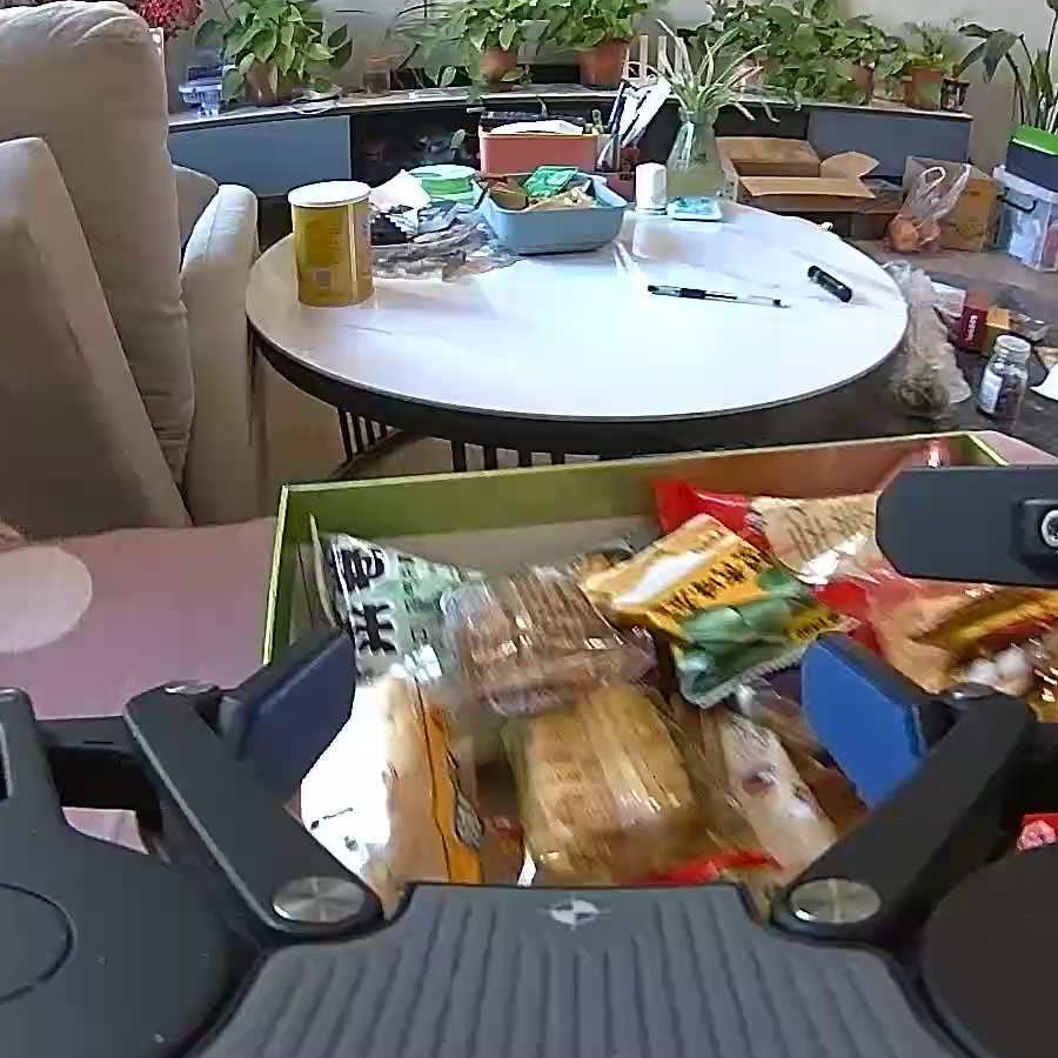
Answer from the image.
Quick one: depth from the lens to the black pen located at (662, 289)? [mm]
925 millimetres.

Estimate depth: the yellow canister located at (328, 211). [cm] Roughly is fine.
83 centimetres.

